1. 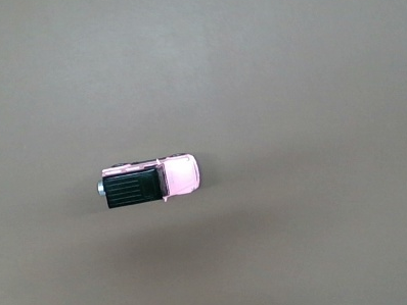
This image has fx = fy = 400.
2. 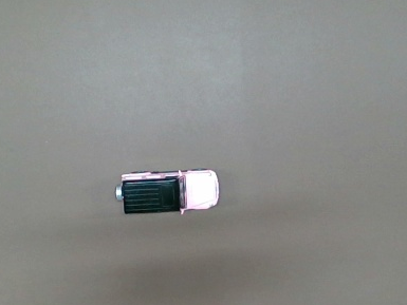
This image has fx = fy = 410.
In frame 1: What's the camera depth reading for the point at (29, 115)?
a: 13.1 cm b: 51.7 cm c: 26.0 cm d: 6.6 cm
b: 51.7 cm
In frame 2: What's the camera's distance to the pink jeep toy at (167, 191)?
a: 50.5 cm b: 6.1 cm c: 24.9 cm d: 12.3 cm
a: 50.5 cm
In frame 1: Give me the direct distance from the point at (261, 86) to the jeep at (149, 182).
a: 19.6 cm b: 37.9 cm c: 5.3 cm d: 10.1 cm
a: 19.6 cm
